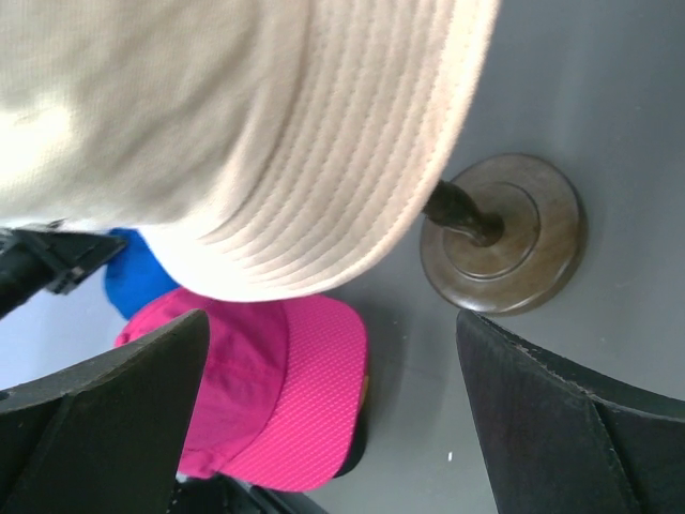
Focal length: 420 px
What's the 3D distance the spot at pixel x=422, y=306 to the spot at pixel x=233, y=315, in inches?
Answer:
I get 7.7in.
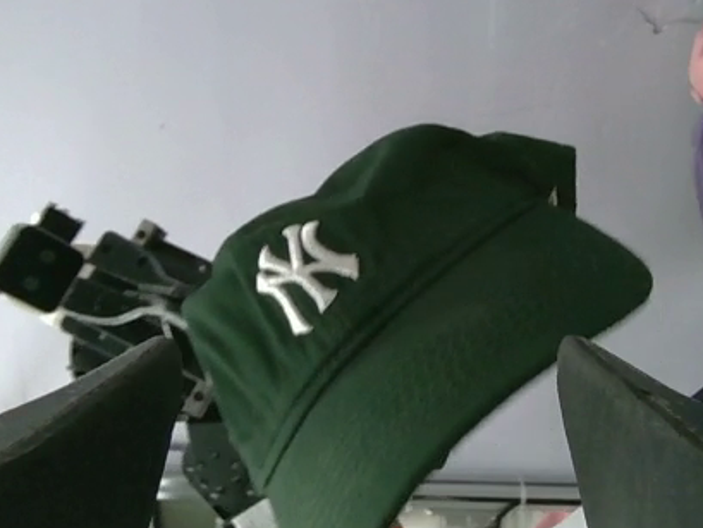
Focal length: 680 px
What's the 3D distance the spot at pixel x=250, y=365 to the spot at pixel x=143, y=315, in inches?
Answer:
I get 4.5in.
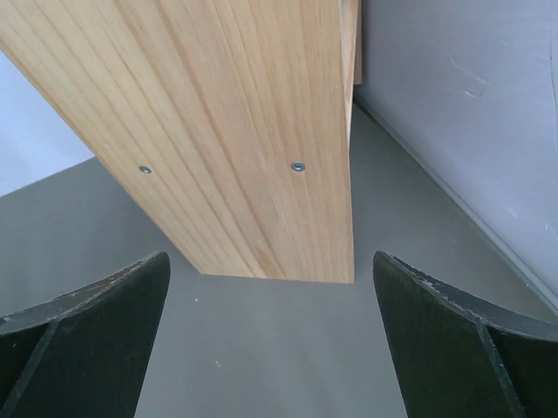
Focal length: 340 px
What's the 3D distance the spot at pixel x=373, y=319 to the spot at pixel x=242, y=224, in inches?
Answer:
I get 7.2in.
